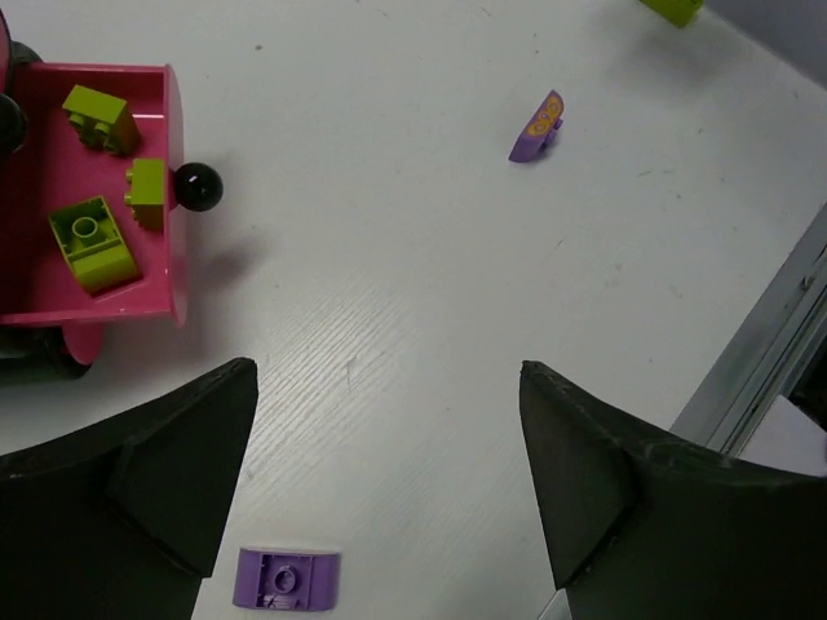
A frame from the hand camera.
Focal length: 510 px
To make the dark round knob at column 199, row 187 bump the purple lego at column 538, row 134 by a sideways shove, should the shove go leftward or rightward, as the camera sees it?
Rightward.

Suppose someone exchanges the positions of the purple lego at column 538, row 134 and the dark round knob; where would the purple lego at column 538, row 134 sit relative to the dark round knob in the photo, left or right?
Left.

